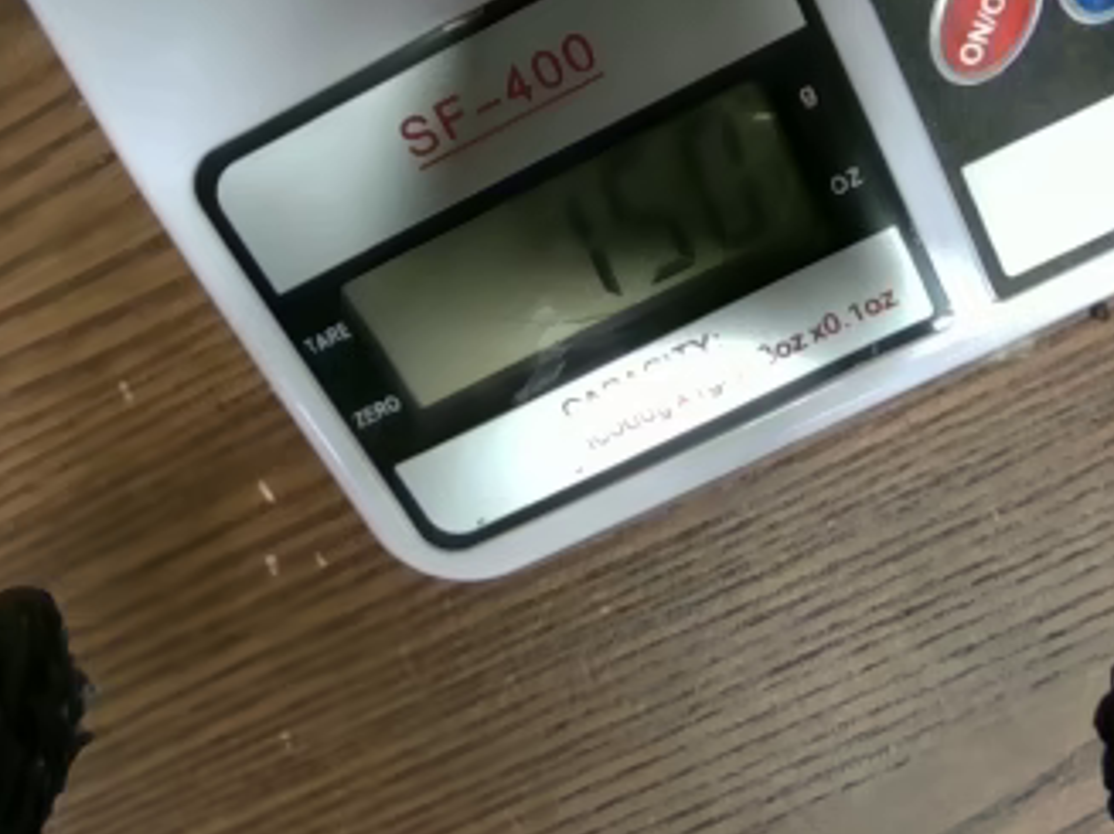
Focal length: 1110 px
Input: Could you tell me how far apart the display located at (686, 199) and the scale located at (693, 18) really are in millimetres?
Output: Roughly 20 mm.
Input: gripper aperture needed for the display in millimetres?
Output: 17 mm, roughly.
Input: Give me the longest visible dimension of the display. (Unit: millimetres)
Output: I'd put the display at 51 mm.
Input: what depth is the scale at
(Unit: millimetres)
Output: Maybe 115 mm.
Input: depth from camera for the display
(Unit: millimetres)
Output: 122 mm from the camera.
